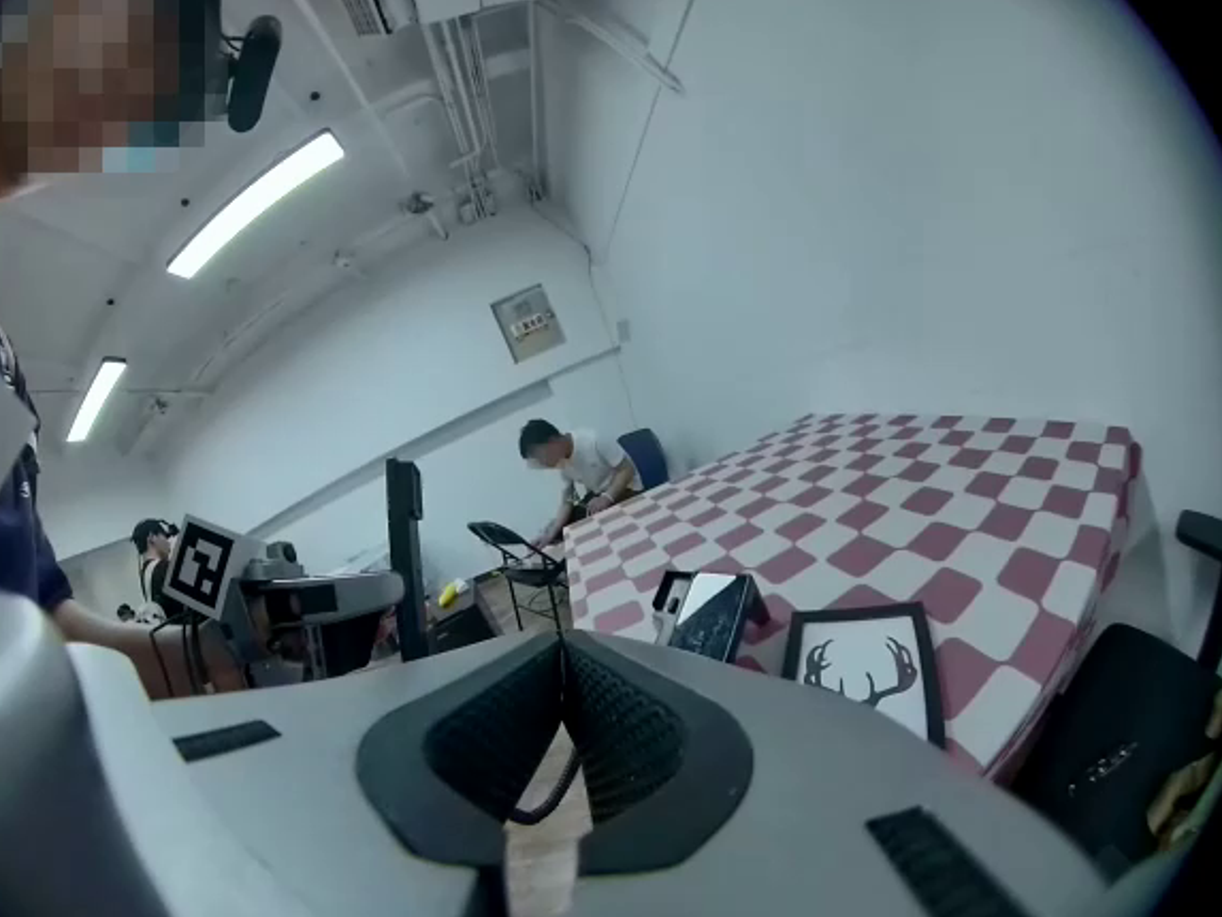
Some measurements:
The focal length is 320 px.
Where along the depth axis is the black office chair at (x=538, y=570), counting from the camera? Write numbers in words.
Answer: one hundred sixty-three centimetres
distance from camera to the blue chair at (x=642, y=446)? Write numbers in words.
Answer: two hundred ten centimetres
